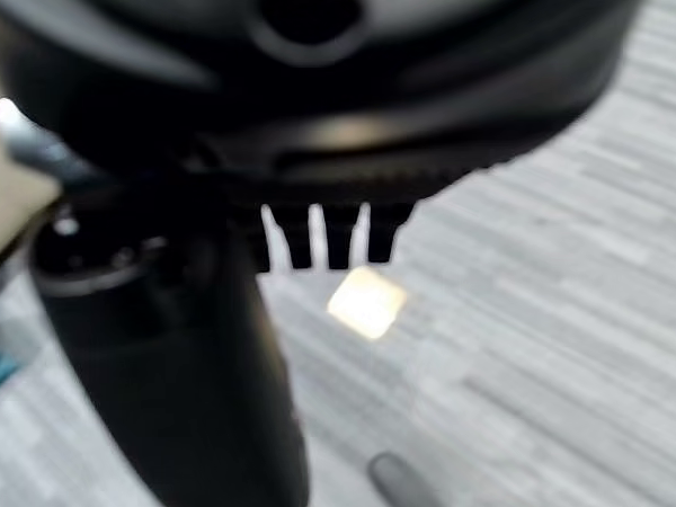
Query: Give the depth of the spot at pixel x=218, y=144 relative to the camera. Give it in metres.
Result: 0.050
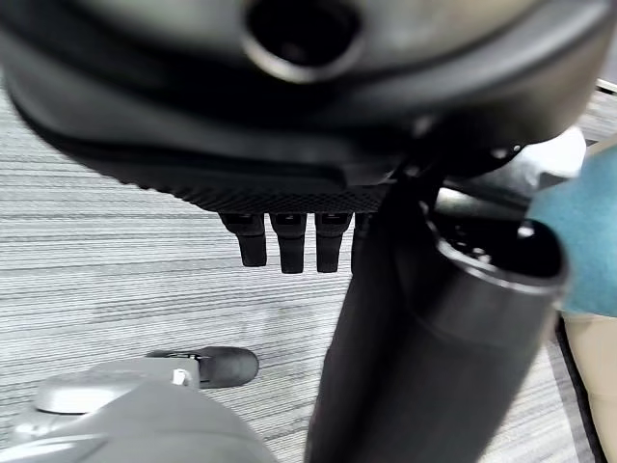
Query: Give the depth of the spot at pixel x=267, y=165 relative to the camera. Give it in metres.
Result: 0.058
